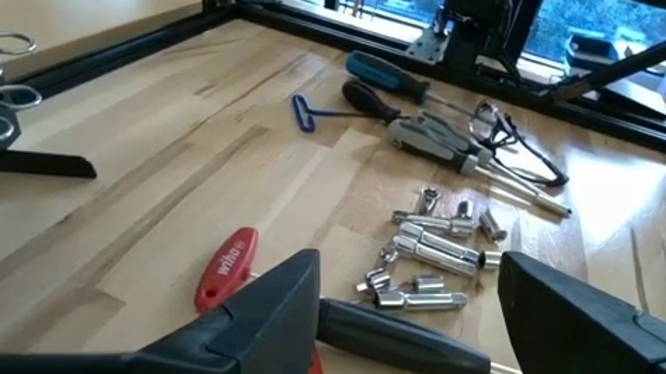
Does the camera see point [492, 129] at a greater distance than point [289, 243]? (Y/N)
Y.
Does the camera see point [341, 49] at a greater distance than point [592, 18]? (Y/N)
N.
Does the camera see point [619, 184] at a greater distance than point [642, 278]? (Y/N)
Y.
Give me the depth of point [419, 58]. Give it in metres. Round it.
Somewhere near 0.69 m.
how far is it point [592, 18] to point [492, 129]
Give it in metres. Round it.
Just about 3.38 m.
